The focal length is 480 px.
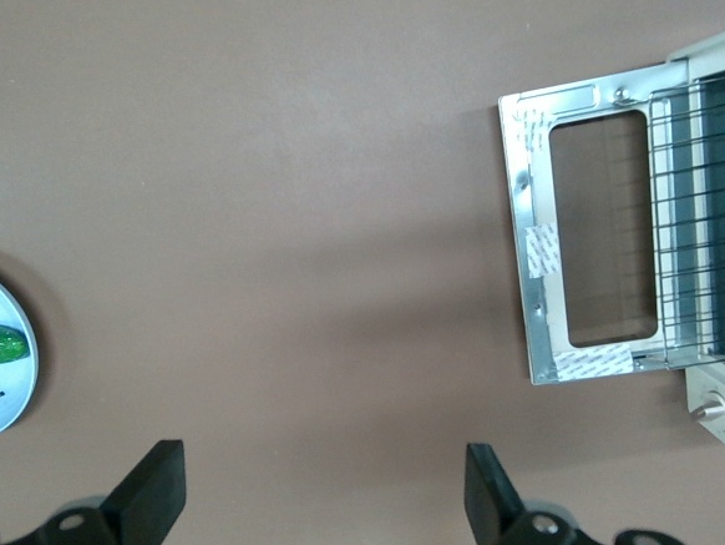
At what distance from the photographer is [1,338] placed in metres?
0.524

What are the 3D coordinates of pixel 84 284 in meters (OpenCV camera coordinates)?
(-0.309, 0.014, 0.530)

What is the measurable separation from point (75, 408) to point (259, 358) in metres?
0.235

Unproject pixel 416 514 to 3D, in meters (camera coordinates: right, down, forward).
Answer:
(0.065, 0.292, 0.571)

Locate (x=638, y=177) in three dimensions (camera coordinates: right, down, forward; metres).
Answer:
(0.279, -0.096, 0.481)

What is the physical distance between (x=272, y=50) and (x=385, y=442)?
17.23 inches

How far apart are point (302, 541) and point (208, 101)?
522 mm

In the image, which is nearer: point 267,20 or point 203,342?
point 267,20

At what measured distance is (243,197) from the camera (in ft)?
1.648

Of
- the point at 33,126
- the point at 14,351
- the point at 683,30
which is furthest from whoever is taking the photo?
the point at 14,351

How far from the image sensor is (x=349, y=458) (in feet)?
1.836

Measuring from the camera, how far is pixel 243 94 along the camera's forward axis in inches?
18.93

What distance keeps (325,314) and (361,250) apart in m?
0.082

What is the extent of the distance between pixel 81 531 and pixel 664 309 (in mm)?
517

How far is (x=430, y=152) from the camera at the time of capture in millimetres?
485

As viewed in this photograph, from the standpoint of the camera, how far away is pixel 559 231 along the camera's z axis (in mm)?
497

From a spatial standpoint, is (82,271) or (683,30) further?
(82,271)

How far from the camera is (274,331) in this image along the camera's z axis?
0.531 metres

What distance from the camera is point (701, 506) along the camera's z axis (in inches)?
21.80

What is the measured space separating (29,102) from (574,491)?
2.416 ft

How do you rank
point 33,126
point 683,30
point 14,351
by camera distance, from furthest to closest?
point 14,351
point 33,126
point 683,30

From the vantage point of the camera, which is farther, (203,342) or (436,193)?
(203,342)

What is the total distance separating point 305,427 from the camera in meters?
0.554
